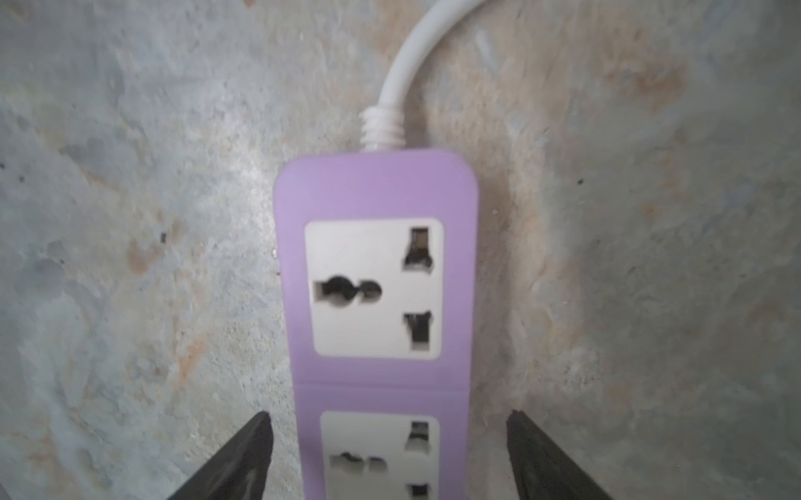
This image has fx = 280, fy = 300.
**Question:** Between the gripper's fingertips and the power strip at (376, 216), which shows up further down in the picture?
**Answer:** the gripper's fingertips

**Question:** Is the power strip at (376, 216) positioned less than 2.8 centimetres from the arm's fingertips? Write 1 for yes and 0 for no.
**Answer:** 0

